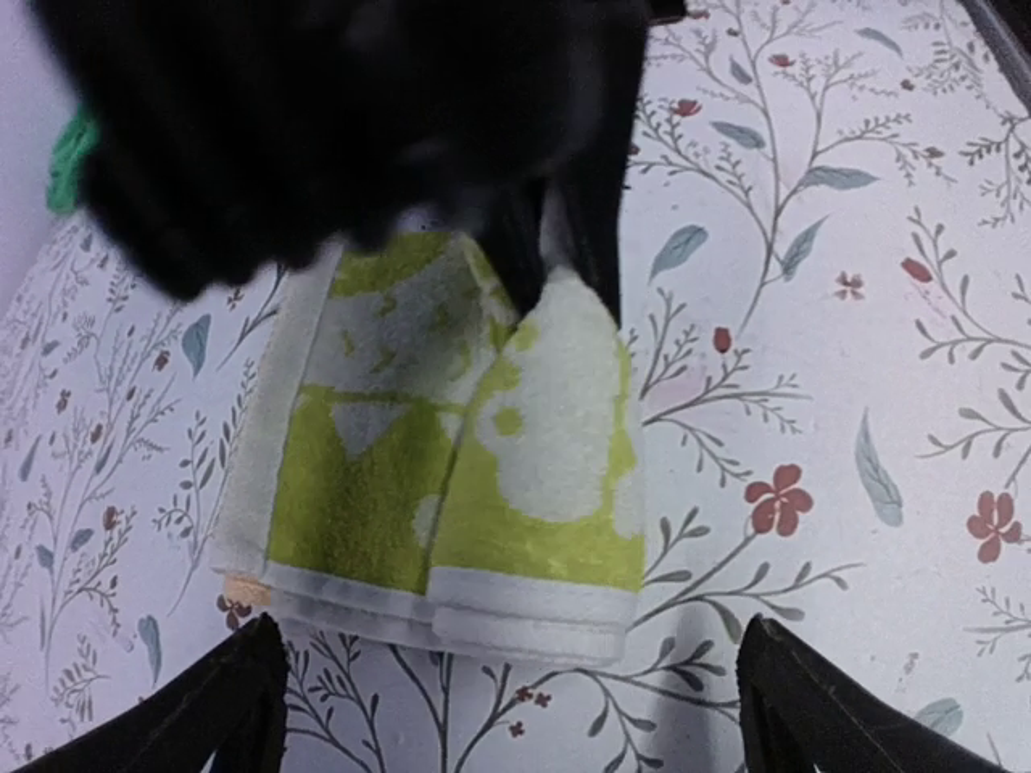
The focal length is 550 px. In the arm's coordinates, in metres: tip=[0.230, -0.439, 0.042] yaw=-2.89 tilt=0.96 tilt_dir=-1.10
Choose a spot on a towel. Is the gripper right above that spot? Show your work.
Towel: pixel (509, 454)
Where the gripper would land: (513, 656)
Gap right in the image ≈ 0.002 m
Gap up in the image ≈ 0.039 m
Image right, in the arm's axes = (cos(yaw), sin(yaw)) = (cos(-2.89), sin(-2.89)) = (-0.969, -0.249)
Image up, in the arm's axes = (-sin(yaw), cos(yaw)) = (0.249, -0.969)
Move = gap right * image right + gap up * image up = 0.002 * (-0.969, -0.249) + 0.039 * (0.249, -0.969) = (0.008, -0.038) m
Target = tip + move = (0.230, -0.439) + (0.008, -0.038) = (0.238, -0.477) m
Length of the move = sqrt(0.008^2 + (-0.038)^2) = 0.039 m
Lined up (within 0.02 m)? 0.039 >= 0.02, so no
